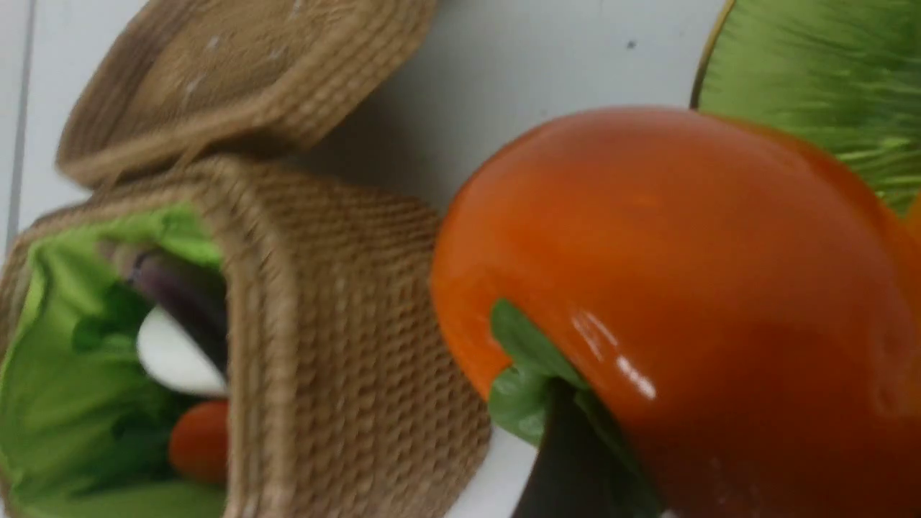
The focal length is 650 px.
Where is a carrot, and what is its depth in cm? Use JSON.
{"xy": [198, 439], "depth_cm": 33.1}
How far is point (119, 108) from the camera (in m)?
0.411
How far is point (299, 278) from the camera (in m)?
0.226
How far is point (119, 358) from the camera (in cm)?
39.9
